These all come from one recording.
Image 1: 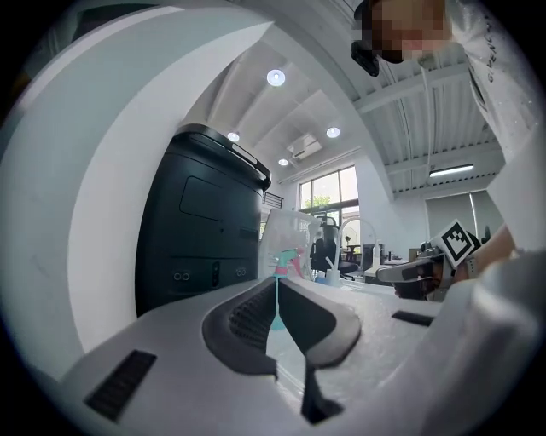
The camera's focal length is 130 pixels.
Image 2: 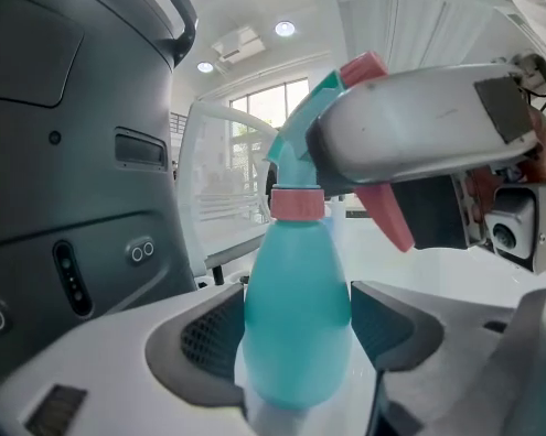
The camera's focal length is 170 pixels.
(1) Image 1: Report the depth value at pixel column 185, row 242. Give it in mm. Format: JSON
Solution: {"estimate_mm": 341}
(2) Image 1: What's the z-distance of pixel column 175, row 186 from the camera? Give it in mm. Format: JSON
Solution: {"estimate_mm": 329}
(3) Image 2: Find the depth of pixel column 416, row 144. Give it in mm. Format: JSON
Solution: {"estimate_mm": 31}
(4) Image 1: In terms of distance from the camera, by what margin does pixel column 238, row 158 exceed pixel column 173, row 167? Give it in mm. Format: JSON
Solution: {"estimate_mm": 141}
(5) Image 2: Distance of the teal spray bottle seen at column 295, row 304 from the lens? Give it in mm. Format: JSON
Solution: {"estimate_mm": 93}
